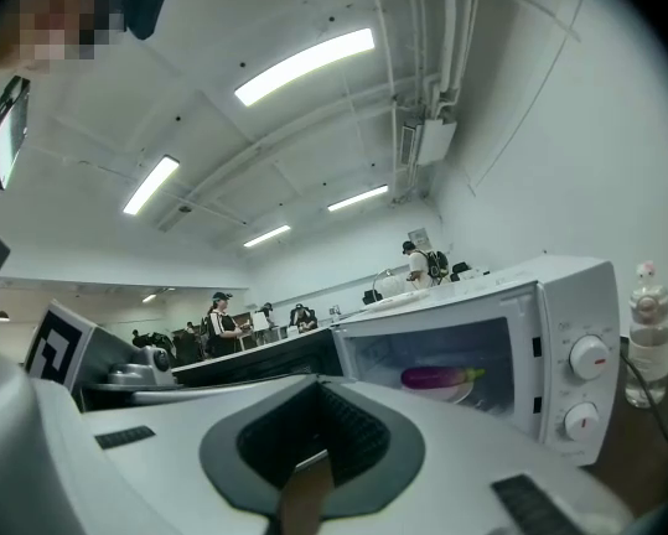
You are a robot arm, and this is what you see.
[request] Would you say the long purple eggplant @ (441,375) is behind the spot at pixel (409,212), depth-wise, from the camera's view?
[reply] no
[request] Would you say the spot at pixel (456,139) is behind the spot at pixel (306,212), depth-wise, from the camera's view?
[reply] no
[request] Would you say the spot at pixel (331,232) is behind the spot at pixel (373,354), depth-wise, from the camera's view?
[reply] yes
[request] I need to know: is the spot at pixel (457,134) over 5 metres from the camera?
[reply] no
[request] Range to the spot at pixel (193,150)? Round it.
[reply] 2.1 metres
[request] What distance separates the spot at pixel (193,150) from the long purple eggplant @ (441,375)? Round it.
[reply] 3.5 metres
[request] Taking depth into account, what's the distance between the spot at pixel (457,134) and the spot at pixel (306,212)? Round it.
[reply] 3.4 metres
